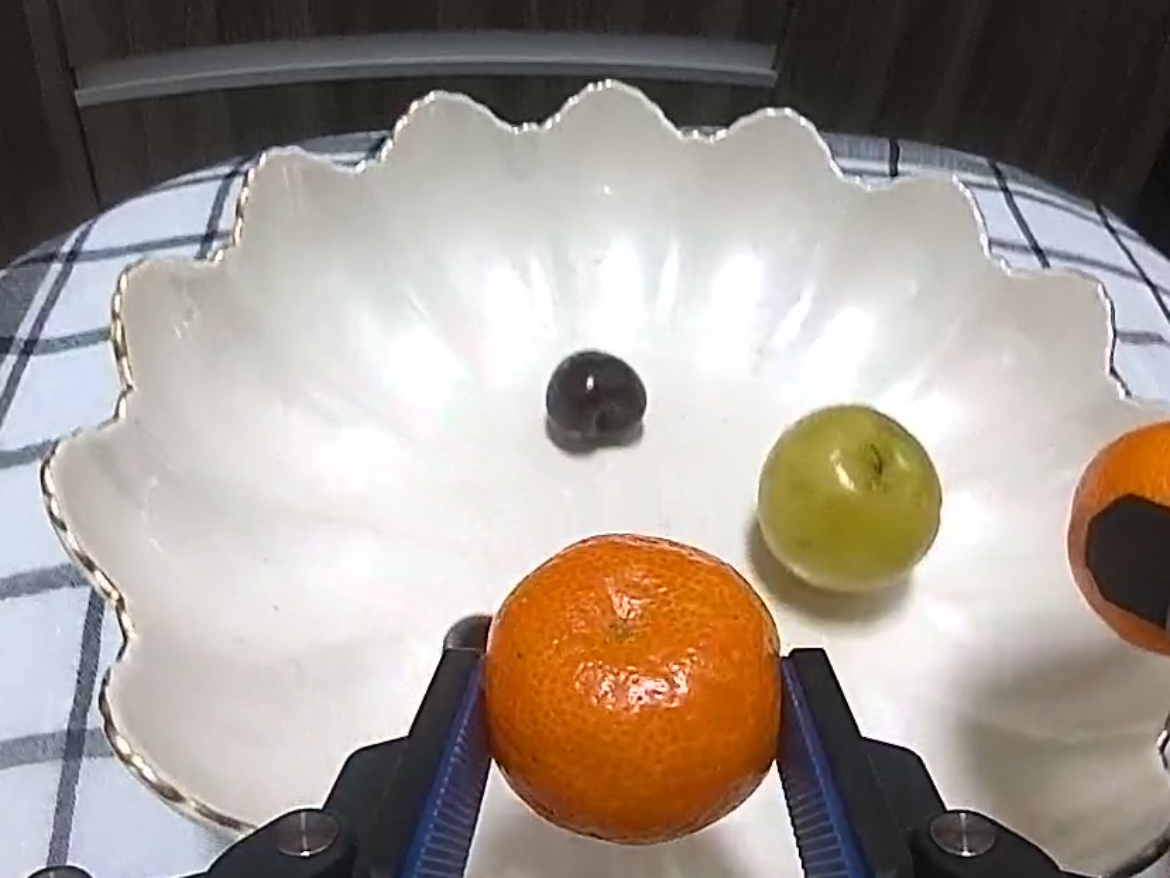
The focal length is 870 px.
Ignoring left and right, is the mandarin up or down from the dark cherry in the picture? down
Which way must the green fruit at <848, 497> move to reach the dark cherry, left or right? left
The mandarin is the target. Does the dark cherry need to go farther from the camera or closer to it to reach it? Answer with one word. closer
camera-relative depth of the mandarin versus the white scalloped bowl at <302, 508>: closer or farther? closer
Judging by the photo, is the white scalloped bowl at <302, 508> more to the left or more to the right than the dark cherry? left
